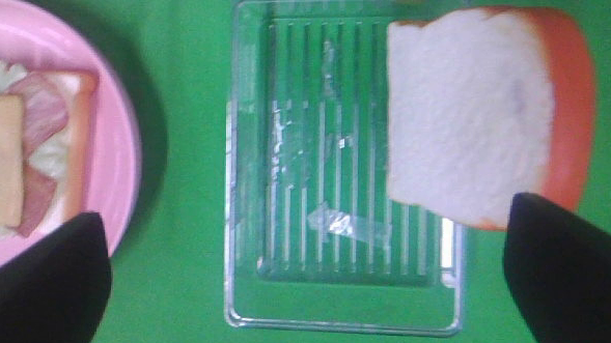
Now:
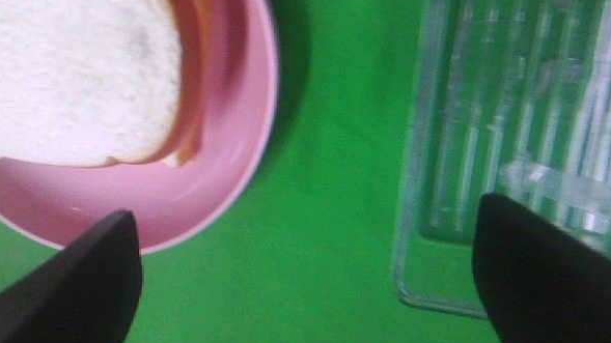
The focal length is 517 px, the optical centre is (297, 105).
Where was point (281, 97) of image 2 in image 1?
[147, 175]
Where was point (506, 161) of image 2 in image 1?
[312, 210]
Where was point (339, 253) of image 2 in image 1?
[199, 299]
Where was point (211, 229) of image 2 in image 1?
hidden
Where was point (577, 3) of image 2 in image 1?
[341, 95]
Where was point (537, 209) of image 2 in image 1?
[338, 245]
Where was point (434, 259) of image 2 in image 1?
[271, 295]
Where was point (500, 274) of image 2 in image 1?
on the gripper
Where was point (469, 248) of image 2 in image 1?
[295, 282]
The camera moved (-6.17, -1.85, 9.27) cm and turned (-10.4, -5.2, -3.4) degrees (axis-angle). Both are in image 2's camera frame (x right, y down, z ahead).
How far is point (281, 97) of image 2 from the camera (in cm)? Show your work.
Match in image 1: (147, 175)
Lens distortion: small
Corrected for the turn = (147, 175) rotated by (10.4, 5.2, 3.4) degrees = (197, 73)
Shift in x = 197 − 281 = -84 px
Pixels from centre = 197 − 297 = -100 px
Depth = (focal length × move right − pixels from centre × move ahead) ÷ shift = (517 × (-6.17) − (-100) × 9.27) ÷ (-84) = (-3189.89 − (-927)) ÷ (-84) = -2262.89 ÷ (-84) = 26.9 cm
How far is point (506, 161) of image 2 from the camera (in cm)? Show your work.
Match in image 1: (312, 210)
Lens distortion: small
Corrected for the turn = (312, 210) rotated by (10.4, 5.2, 3.4) degrees = (355, 117)
Shift in x = 355 − 506 = -151 px
Pixels from centre = 355 − 297 = 58 px
Depth = (focal length × move right − pixels from centre × move ahead) ÷ shift = (517 × (-6.17) − 58 × 9.27) ÷ (-151) = (-3189.89 − 537.66) ÷ (-151) = -3727.55 ÷ (-151) = 24.7 cm
